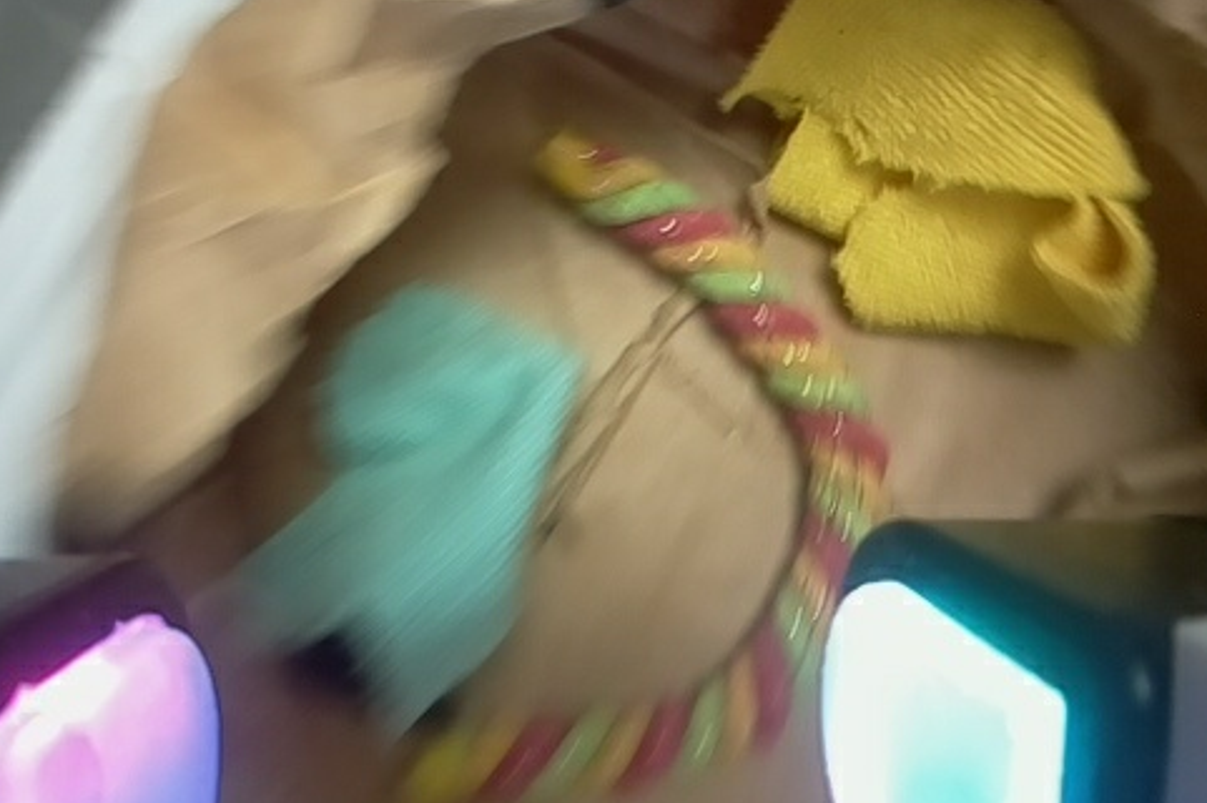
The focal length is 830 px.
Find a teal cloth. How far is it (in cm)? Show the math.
Position in the image: (425, 483)
Opposite edges: (347, 654), (504, 314)
Size in the image = √((504 − 347)² + (654 − 314)²) = 374 px
Actual size ≈ 7.9 cm
Depth = focal length × actual size ÷ size in the image = 830 × 7.9 ÷ 374 = 17.5 cm
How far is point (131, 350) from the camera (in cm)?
10.2
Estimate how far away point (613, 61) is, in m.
0.218
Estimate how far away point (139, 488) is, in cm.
9.5
